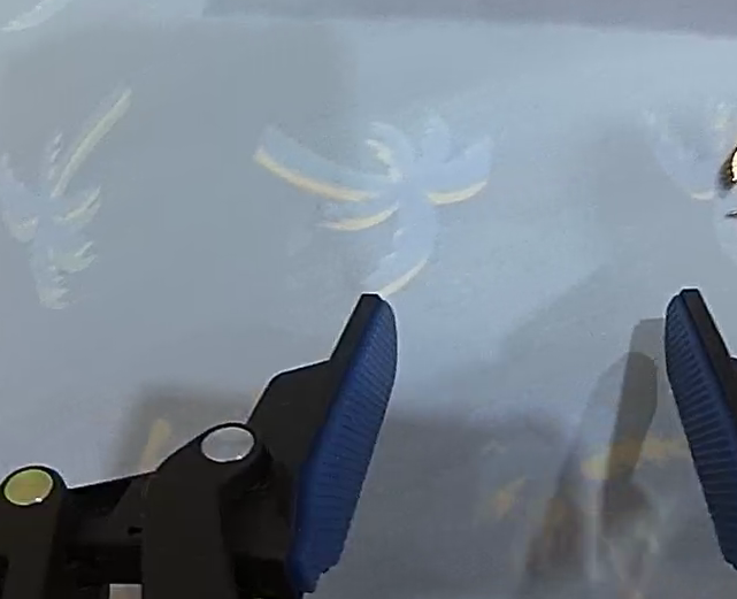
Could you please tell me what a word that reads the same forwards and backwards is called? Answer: It is called a palindrome.
Need to know if the point at [182, 67] is further from the camera than the point at [485, 561]. Answer: yes
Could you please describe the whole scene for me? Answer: A pale blue-grey surface decorated with faint, leafy or feathery shapes in light blue and cream fills most of the view. Black mechanical fingers with blue ribbed pads reach in from the lower part of the photo, and soft shadows fall across the surface. A small part of something dark and gold-coloured shows at the right edge.
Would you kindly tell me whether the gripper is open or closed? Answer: The gripper is open, with a clear gap between its blue pads.
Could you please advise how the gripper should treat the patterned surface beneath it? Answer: Approach slowly and avoid scraping it.
